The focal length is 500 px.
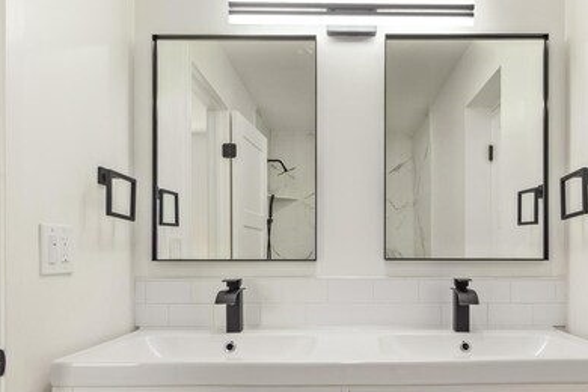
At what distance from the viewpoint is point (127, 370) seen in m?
1.23

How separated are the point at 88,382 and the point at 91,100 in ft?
2.71

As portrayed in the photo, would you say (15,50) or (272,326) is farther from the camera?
(272,326)

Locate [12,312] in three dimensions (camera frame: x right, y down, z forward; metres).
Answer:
(-0.61, 0.26, 1.15)

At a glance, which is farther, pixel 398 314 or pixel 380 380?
pixel 398 314

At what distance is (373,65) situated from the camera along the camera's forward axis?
185 cm

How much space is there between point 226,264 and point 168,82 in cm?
69

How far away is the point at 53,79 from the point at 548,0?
164 centimetres

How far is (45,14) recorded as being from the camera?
1387 mm

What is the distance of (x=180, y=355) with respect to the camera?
164 cm

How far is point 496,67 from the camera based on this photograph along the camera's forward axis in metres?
1.78

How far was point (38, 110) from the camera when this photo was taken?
132 cm

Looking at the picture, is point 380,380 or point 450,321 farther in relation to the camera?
point 450,321

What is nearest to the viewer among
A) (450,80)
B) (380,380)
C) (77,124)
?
(380,380)

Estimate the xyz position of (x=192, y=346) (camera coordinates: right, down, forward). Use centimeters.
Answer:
(-33, 50, 165)

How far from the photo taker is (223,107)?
1.88 meters

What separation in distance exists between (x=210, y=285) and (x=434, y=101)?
3.43 feet

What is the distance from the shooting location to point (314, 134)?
1.84 m

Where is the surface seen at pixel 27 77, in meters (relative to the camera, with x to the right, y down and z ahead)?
(-0.61, -0.27, 1.28)

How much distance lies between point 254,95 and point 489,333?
1.18 metres

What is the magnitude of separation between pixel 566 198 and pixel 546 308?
1.31 feet

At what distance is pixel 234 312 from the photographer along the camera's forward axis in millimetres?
1688

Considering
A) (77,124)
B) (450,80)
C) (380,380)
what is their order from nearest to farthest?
(380,380)
(77,124)
(450,80)
